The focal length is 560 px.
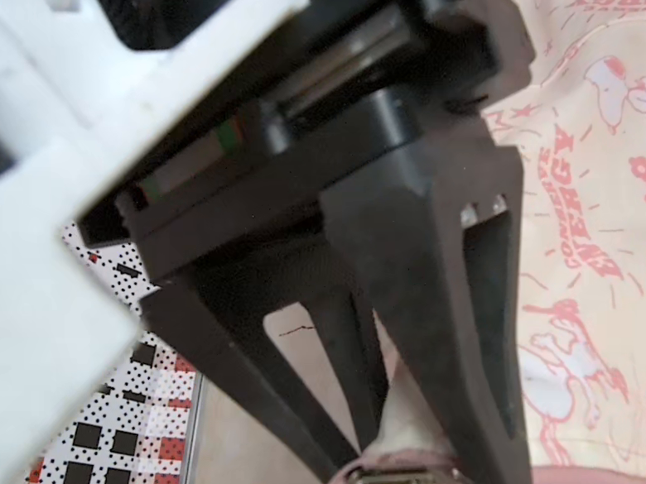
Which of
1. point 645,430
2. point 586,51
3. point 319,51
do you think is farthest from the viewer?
point 586,51

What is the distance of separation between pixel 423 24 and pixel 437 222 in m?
0.031

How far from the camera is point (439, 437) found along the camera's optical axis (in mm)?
119

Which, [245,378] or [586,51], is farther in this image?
[586,51]

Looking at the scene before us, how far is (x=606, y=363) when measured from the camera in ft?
0.698

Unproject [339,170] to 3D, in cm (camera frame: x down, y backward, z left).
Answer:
(-1.1, -9.7, -0.3)

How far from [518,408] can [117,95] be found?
0.103 meters

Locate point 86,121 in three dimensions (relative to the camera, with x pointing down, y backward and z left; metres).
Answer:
(-0.012, -0.065, 0.025)

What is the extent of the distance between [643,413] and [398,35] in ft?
0.612

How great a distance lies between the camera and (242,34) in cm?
8.6

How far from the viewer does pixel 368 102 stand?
9.4 centimetres

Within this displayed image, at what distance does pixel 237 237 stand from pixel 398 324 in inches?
1.44

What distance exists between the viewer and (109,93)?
0.237 feet

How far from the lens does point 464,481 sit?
11.2 cm

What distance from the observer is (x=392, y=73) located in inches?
4.01

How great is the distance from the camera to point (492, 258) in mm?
130

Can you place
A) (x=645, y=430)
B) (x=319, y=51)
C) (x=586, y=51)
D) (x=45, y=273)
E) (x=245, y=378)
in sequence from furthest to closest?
(x=586, y=51) > (x=645, y=430) > (x=245, y=378) > (x=319, y=51) > (x=45, y=273)

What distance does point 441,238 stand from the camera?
0.095 m

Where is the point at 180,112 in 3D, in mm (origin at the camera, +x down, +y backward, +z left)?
(-15, -75, 18)

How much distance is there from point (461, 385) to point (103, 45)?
79 millimetres
